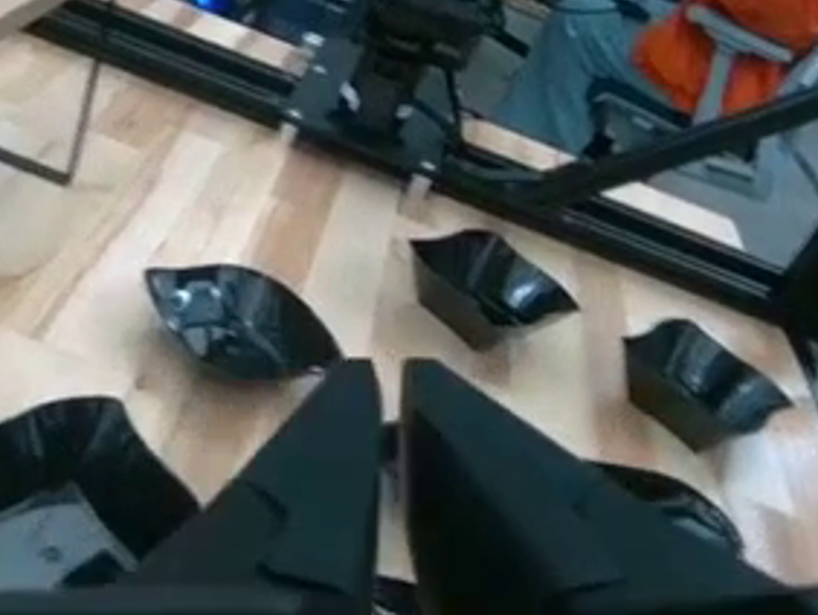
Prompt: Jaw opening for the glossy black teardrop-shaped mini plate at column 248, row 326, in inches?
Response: Around 3.3 in across.

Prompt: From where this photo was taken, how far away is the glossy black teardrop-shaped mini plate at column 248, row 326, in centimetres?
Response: Maybe 49.1 cm.

